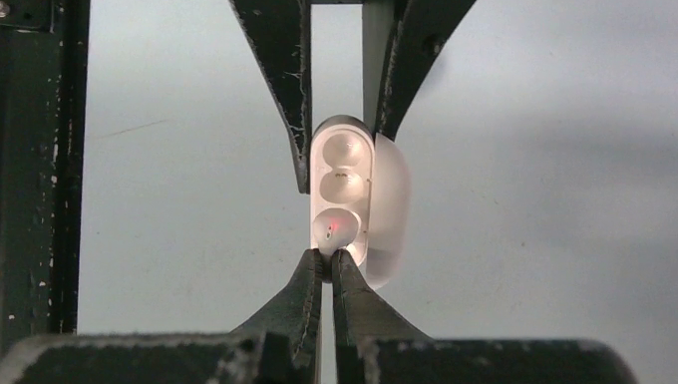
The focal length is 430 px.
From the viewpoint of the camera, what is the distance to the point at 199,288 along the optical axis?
1.340ft

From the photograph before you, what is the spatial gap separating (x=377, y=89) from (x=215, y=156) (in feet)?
0.96

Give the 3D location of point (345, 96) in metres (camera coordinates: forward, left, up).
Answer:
(0.440, -0.006, 0.097)

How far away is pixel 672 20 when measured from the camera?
52.4 cm

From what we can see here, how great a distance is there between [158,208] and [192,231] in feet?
0.13

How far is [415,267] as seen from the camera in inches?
17.78

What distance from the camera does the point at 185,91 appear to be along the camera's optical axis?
0.41 m

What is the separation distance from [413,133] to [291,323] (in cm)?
39.2

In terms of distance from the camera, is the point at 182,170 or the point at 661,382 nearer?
the point at 182,170

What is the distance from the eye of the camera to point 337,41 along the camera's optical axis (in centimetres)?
44.0

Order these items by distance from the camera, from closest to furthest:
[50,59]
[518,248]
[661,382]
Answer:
[50,59]
[518,248]
[661,382]

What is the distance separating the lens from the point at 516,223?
1.562 feet

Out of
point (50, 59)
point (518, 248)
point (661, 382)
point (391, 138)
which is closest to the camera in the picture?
point (391, 138)

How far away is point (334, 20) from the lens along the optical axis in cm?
44.0

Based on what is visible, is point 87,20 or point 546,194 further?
point 546,194

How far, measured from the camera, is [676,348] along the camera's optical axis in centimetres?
51.5

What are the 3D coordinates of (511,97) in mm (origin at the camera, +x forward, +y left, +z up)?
(478, -190, 104)

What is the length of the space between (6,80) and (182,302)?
255mm

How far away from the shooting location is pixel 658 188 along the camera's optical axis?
51.5 cm

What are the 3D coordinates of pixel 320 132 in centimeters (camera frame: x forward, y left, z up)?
(16.0, 0.7, 2.2)

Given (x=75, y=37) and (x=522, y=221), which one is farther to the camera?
(x=522, y=221)

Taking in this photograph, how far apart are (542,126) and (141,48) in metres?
0.43

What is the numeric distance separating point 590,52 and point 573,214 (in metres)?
0.19
